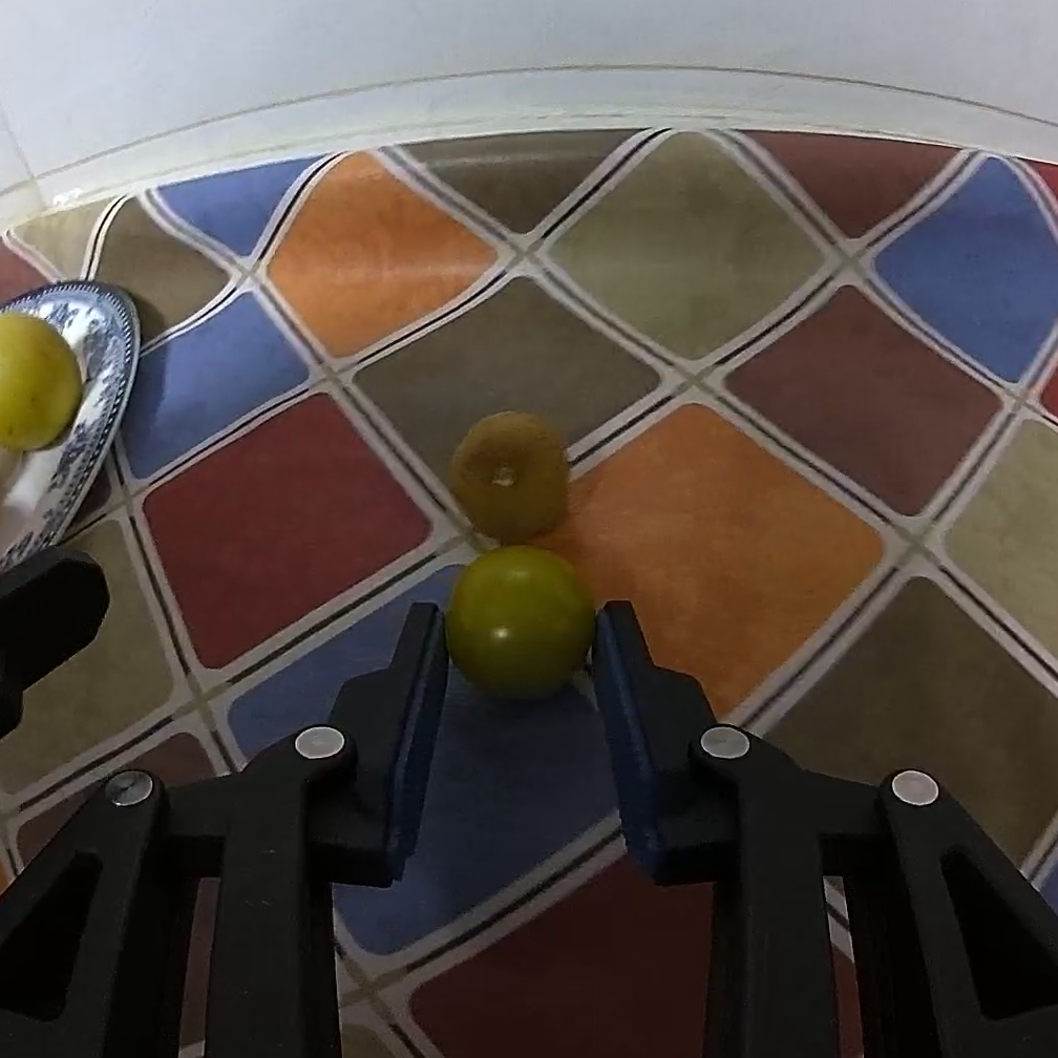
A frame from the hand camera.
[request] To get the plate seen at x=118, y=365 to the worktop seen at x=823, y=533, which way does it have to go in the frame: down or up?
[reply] Down
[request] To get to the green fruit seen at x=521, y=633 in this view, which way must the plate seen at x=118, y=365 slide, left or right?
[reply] Right
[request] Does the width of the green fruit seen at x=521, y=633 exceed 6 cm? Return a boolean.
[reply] False
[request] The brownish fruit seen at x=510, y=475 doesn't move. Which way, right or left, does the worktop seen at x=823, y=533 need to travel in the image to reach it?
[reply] Left
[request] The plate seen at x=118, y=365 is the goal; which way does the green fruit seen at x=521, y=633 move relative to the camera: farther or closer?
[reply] Farther
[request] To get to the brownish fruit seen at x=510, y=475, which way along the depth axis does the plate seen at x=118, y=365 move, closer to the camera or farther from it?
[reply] Closer
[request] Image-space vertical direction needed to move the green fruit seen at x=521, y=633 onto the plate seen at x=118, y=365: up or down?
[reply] Up
